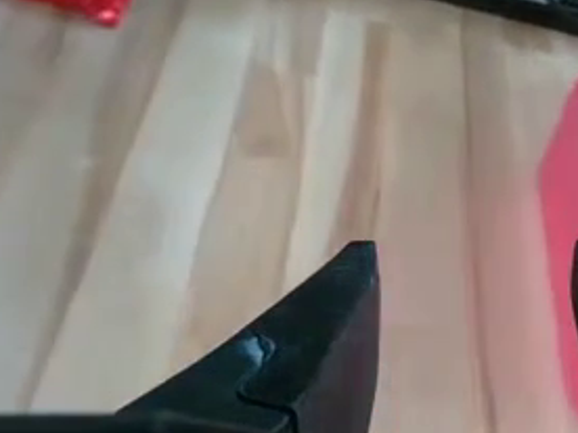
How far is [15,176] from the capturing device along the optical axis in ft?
1.15

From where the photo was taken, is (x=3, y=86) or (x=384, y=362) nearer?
(x=384, y=362)

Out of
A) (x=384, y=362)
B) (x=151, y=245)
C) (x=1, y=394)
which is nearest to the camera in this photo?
(x=1, y=394)

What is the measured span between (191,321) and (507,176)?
20.2cm

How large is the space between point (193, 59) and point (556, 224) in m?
0.23

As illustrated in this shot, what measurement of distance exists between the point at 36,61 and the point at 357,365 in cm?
35.7

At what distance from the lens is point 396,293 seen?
33.9 centimetres

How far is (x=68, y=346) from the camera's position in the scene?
0.30m

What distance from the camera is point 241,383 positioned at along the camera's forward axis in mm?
66

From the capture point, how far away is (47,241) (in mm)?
332

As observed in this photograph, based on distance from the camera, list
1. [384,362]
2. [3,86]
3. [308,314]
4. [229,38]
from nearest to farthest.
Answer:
1. [308,314]
2. [384,362]
3. [3,86]
4. [229,38]

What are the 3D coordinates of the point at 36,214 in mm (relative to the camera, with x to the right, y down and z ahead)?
(-112, -2, 339)

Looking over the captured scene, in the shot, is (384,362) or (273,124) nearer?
(384,362)

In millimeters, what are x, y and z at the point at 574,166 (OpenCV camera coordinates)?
(150, -26, 339)

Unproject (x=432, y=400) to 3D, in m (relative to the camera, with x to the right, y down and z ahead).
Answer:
(0.065, 0.083, 0.308)

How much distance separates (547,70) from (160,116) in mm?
272

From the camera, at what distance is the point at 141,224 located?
34.3 cm

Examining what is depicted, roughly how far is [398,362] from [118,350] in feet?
0.39

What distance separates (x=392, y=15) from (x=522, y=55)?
0.328 feet

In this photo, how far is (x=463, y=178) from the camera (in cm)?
39.0

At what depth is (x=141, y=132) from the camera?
377 millimetres

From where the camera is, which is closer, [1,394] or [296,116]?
[1,394]

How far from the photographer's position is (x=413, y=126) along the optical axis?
41.1 centimetres
